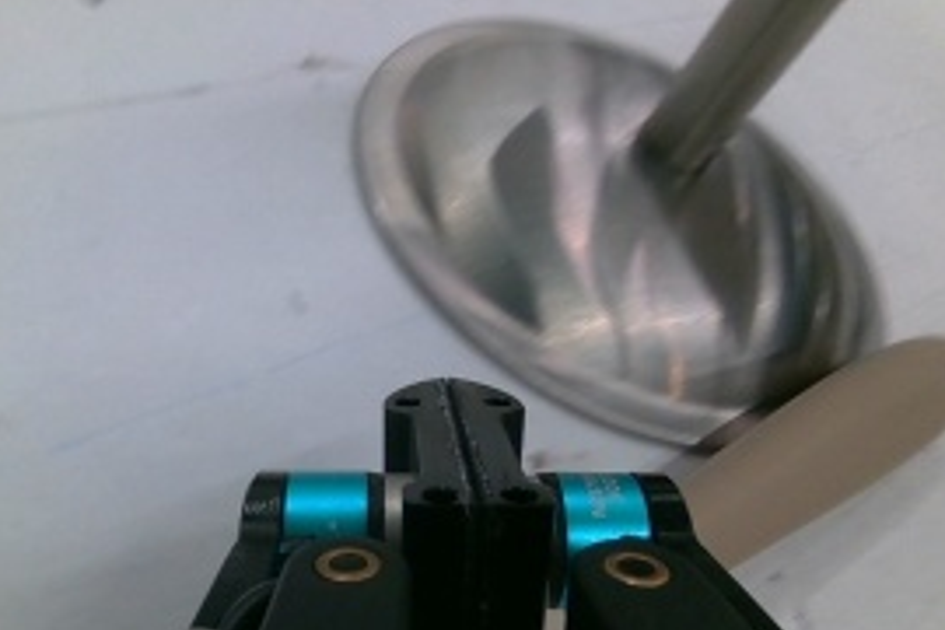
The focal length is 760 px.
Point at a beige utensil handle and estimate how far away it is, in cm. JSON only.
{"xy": [866, 418], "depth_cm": 15.7}
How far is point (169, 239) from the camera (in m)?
0.153
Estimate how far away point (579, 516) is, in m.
0.079
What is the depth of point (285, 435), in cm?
13.7
